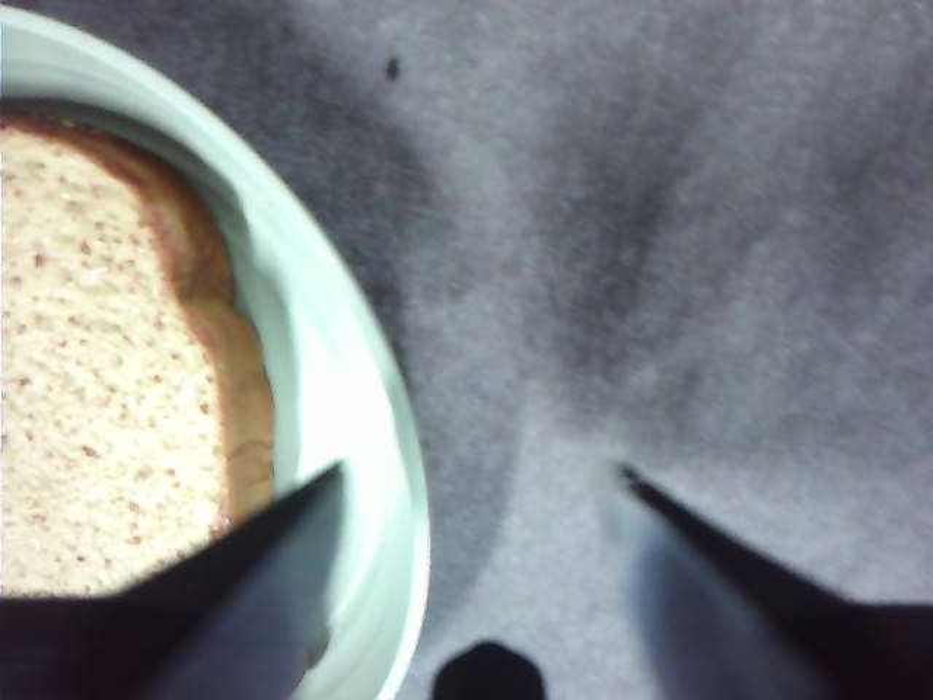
Projected onto the approach axis, the distance from the fingertips to the bread near [102, 379] comes to 0.033 m.
The plate near [365, 423] is positioned to the gripper's left.
In the wrist view, the vertical jog that puts the tool tip in line with the bread near [102, 379] is 0.011 m up.
